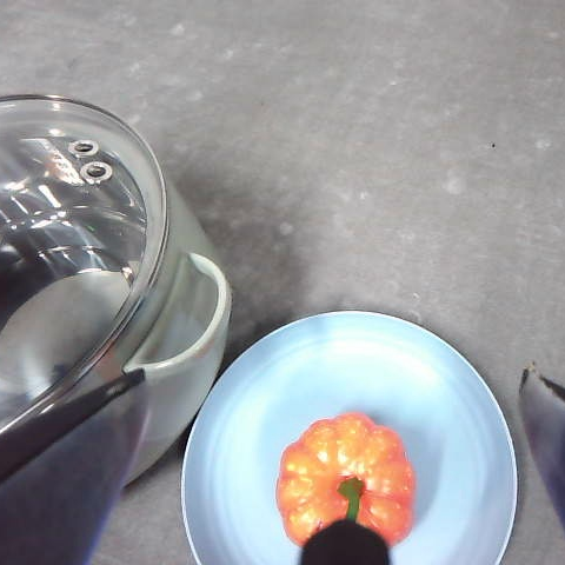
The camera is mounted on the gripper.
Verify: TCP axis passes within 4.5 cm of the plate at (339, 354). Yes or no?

no

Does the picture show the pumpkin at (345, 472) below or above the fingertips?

below

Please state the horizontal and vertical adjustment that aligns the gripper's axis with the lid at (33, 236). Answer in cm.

left 21.7 cm; down 3.6 cm

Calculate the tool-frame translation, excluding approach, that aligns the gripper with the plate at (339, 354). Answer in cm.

right 0.3 cm; down 11.1 cm

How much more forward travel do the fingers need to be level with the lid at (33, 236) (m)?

0.255 m

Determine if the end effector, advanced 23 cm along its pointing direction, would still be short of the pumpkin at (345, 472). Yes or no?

no

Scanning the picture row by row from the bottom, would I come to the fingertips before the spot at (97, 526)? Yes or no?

no

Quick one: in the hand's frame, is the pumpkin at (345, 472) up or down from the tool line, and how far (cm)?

down 12.6 cm

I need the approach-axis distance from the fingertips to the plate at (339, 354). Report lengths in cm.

21.3 cm

